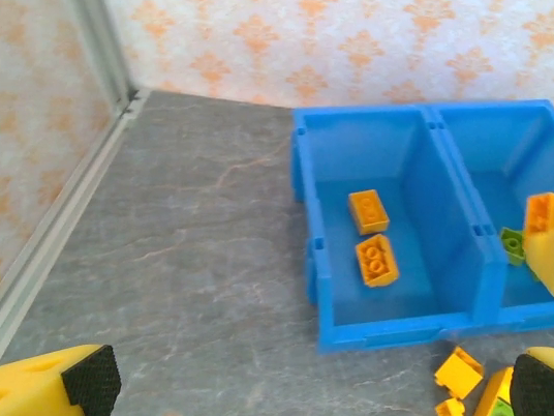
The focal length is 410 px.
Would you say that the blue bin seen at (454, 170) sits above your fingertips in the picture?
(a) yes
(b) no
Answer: (a)
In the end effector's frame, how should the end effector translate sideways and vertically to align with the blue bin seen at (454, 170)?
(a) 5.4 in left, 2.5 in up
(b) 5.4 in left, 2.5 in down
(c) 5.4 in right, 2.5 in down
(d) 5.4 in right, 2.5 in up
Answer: (c)
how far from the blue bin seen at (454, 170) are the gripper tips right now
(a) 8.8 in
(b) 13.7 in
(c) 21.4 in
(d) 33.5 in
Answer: (b)
